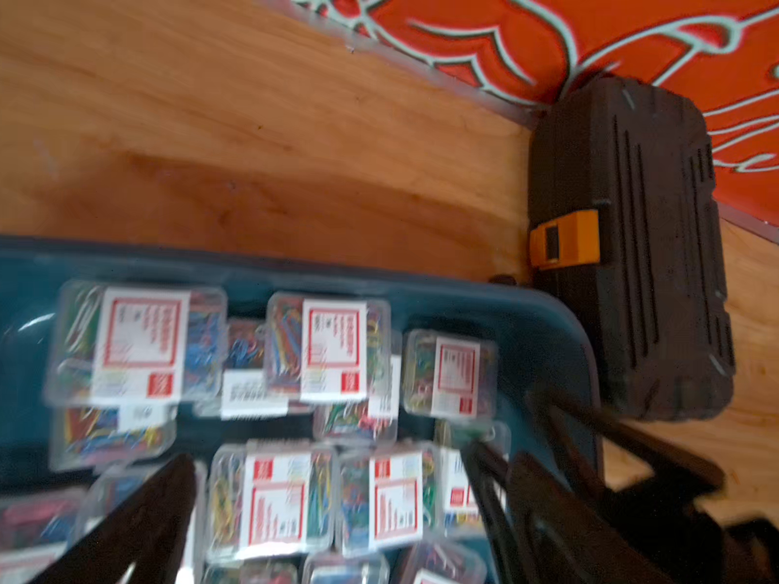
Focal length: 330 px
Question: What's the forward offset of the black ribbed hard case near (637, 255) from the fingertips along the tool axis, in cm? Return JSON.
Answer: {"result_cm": 15.9}

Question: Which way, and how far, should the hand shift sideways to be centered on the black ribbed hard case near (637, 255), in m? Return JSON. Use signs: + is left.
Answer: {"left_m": -0.209}

